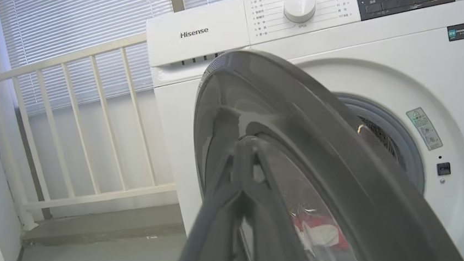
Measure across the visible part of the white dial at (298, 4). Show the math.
Actual span ≈ 5.2 cm
Endpoints: (284, 4), (315, 4)
Span in pixels = 315 - 284 = 31 px
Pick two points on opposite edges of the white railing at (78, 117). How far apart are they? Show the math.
Actual span ≈ 68.5 cm
Endpoints: (62, 55), (100, 200)
Span in pixels = √((100 - 62)² + (200 - 55)²) = 150 px
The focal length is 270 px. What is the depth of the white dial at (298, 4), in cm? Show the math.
Depth = focal length × actual span / span in pixels = 270 × 5.2 / 31 = 45.3 cm
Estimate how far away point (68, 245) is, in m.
1.267
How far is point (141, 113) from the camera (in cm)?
115.8
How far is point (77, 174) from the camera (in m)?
1.271
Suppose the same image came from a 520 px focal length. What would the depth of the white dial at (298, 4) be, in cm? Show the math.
Depth = focal length × actual span / span in pixels = 520 × 5.2 / 31 = 87.2 cm
